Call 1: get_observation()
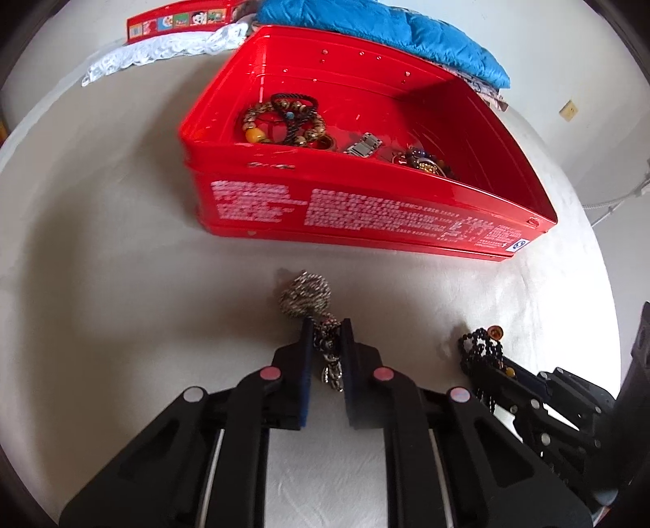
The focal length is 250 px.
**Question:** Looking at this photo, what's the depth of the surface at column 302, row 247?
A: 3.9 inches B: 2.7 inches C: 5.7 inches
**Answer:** C

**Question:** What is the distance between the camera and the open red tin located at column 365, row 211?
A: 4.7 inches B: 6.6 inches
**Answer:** A

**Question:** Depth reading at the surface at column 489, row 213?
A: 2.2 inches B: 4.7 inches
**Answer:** B

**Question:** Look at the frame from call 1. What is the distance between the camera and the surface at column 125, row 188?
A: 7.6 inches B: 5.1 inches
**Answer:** B

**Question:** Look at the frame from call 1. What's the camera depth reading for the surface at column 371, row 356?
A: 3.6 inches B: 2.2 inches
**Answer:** A

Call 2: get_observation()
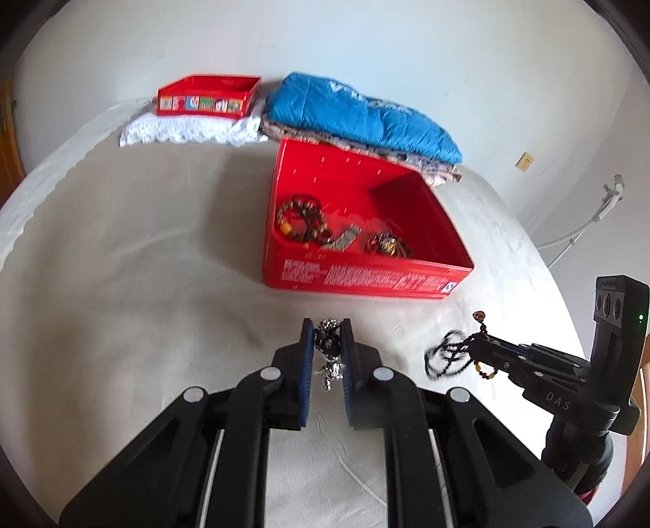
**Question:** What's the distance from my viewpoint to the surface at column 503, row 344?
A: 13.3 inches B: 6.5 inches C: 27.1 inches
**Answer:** B

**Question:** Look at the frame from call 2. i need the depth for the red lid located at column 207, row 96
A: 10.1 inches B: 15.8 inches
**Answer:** B

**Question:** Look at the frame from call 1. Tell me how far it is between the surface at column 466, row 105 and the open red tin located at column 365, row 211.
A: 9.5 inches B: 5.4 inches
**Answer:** A

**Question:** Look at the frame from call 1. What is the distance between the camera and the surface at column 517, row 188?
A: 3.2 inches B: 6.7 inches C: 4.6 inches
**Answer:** B

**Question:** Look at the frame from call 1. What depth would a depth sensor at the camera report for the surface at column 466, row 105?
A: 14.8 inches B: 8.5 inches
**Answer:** B

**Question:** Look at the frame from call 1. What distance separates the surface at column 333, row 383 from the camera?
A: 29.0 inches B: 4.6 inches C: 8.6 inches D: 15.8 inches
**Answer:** B

